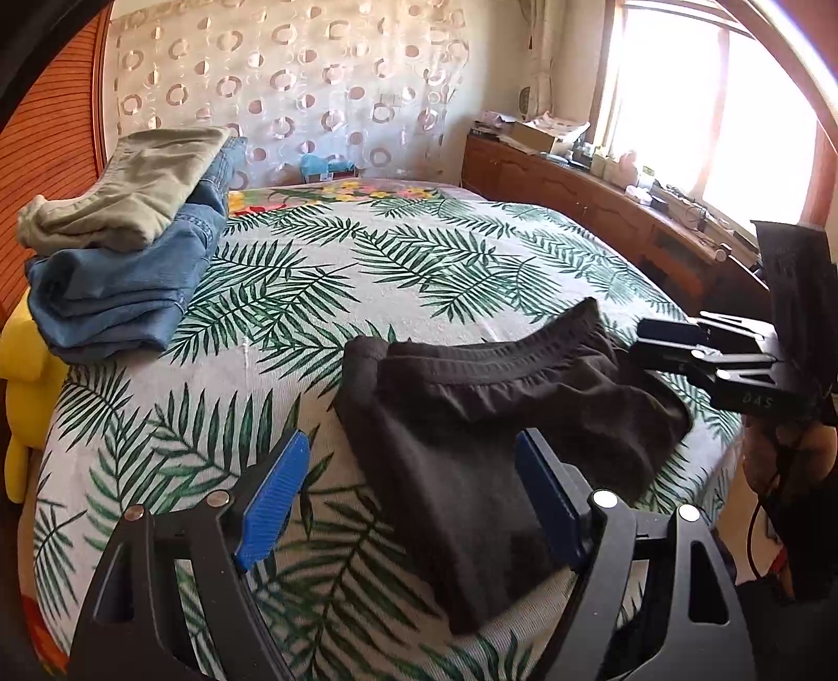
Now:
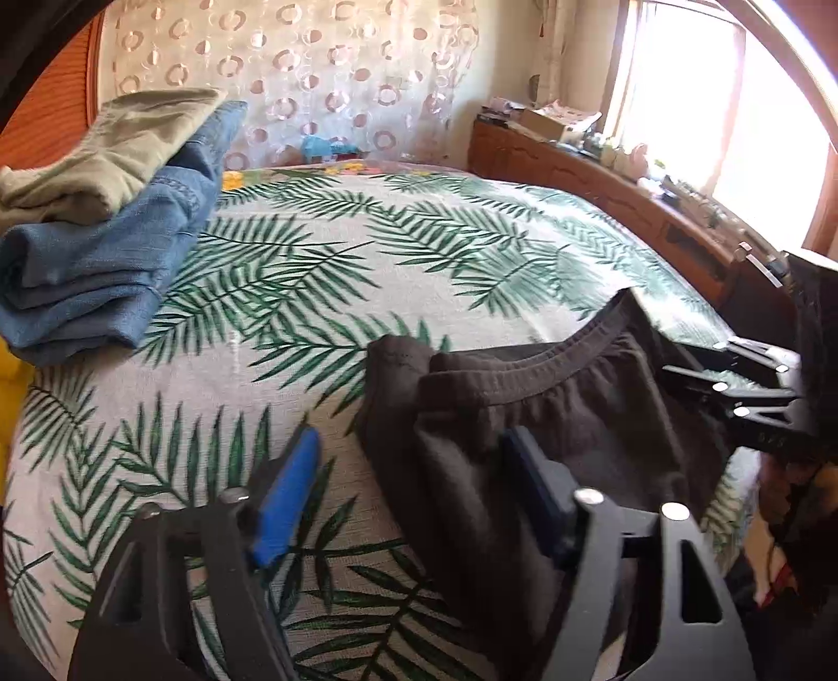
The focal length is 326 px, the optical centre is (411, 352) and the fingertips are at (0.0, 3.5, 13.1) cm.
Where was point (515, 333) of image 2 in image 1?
[469, 335]
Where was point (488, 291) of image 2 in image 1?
[450, 302]
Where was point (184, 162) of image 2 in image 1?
[199, 198]
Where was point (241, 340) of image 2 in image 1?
[250, 343]
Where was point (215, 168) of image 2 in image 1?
[223, 202]
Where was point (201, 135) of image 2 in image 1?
[211, 174]
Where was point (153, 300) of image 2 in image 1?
[178, 313]
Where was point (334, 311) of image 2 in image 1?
[323, 321]
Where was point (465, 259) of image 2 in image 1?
[433, 275]
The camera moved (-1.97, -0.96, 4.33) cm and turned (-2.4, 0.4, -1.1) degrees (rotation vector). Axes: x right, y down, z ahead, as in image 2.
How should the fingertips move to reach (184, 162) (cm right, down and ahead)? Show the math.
In image 1: (199, 198)
Lens distortion: too large to triangulate
Depth by eye ≈ 14.1 cm
Right of the camera ≈ -14.4 cm
Down from the camera ≈ -12.1 cm
From the fingertips = (right, down, depth) - fingertips = (-14.4, -12.1, 14.1) - (0.0, 3.5, 13.1) = (-14.4, -15.6, 1.0) cm
Would closing now pinch that exact spot? no
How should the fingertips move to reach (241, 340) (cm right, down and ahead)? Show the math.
In image 1: (250, 343)
Lens distortion: noticeable, but triangulation still works here
With the camera's turn undone = (250, 343) rotated by (2.4, -0.4, 1.1) degrees = (247, 326)
Shift in y = 326 - 340 = -14 px
Pixels from centre = 326 - 352 = -26 px
Depth = (focal length · move down - pixels from centre · move ahead) / shift = (326 · (-0.96) - (-26) · 4.33) / (-14) = (-312.96 - (-112.58)) / (-14) = -200.38 / (-14) = 14.3 cm
Right of the camera ≈ -8.3 cm
Down from the camera ≈ -0.6 cm
From the fingertips = (right, down, depth) - fingertips = (-8.3, -0.6, 14.3) - (0.0, 3.5, 13.1) = (-8.3, -4.1, 1.2) cm
Would closing now pinch that exact spot? no
